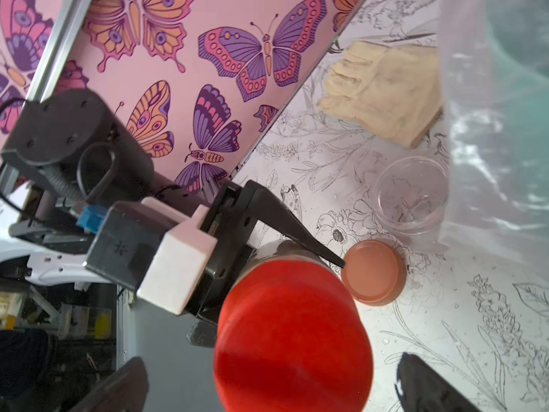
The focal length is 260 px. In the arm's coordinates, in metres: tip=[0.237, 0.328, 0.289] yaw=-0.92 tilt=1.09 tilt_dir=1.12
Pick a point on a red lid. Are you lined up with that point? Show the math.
Red lid: pixel (292, 357)
Where the gripper would land if it went straight down: (273, 372)
Offset right in the picture: about 0.008 m
Offset up in the picture: about 0.005 m
Picture right, in the arm's axes = (cos(yaw), sin(yaw)) = (cos(-0.92), sin(-0.92)) = (0.606, -0.796)
Picture up, in the arm's axes = (-sin(yaw), cos(yaw)) = (0.796, 0.606)
Move = offset right * picture right + offset up * picture up = 0.008 * (0.606, -0.796) + 0.005 * (0.796, 0.606) = (0.009, -0.003) m
New position = tip + move = (0.237, 0.328) + (0.009, -0.003) = (0.246, 0.325) m
Distance to move = sqrt(0.009^2 + (-0.003)^2) = 0.009 m
Lined up (within 0.02 m)? 0.009 < 0.02, so yes
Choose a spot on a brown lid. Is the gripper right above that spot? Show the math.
Brown lid: pixel (373, 273)
Where the gripper would land if it went straight down: (273, 372)
Offset right in the picture: about -0.047 m (measured parallel to the ground, though from here the point appears right of the landing spot)
Offset up in the picture: about 0.101 m
Picture right, in the arm's axes = (cos(yaw), sin(yaw)) = (cos(-0.92), sin(-0.92)) = (0.606, -0.796)
Picture up, in the arm's axes = (-sin(yaw), cos(yaw)) = (0.796, 0.606)
Move = offset right * picture right + offset up * picture up = -0.047 * (0.606, -0.796) + 0.101 * (0.796, 0.606) = (0.052, 0.099) m
New position = tip + move = (0.237, 0.328) + (0.052, 0.099) = (0.289, 0.427) m
Distance to move = sqrt(0.052^2 + 0.099^2) = 0.112 m
Lined up (within 0.02 m)? 0.112 >= 0.02, so no
